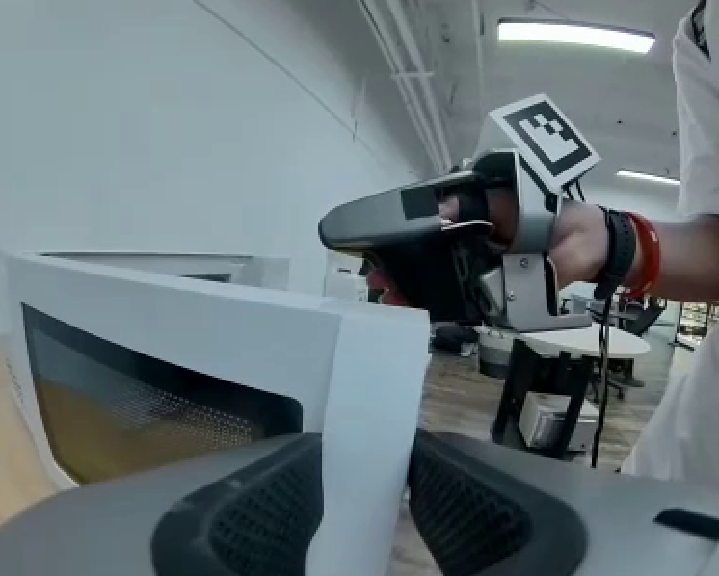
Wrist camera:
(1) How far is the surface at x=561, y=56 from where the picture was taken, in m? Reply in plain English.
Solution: Looking through the camera, the surface at x=561, y=56 is about 2.782 metres away.
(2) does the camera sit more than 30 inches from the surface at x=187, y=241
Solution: yes
